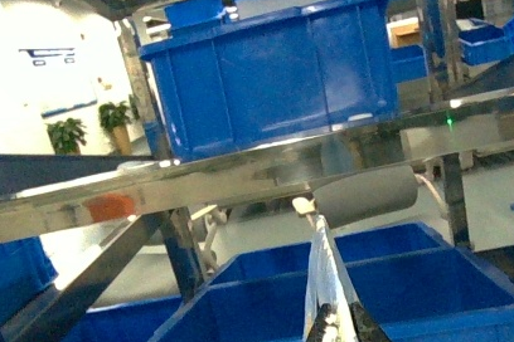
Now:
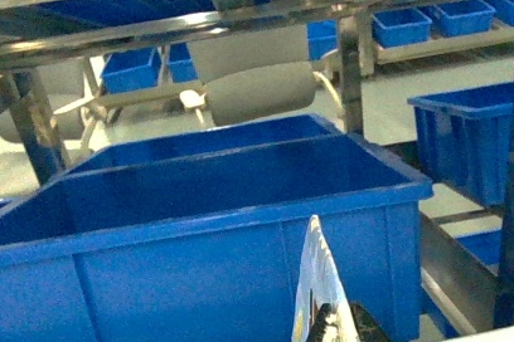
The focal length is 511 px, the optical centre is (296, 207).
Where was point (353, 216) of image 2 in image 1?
[469, 333]
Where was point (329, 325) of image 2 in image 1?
on the gripper
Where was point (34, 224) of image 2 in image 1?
[193, 330]
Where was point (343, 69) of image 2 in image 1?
[447, 183]
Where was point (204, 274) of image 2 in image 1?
out of view
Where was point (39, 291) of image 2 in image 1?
out of view
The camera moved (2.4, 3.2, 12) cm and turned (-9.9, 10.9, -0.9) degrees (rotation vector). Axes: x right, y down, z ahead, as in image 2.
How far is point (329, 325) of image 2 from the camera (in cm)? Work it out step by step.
In image 1: it moves with the camera, so can't triangulate
Estimated depth ≈ 8.8 cm
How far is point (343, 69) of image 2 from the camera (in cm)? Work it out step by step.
In image 1: (447, 183)
Lens distortion: small
Without the rotation = (447, 183) rotated by (9.9, -10.9, 0.9) degrees = (349, 97)
Disparity in y = 97 - 69 = 28 px
Pixels from centre = 97 - 207 = -110 px
Depth = (focal length * move down - pixels from centre * move ahead) / disparity = (511 * 3.2 - (-110) * 12) / 28 = (1635.2 - (-1320)) / 28 = 2955.2 / 28 = 105.5 cm
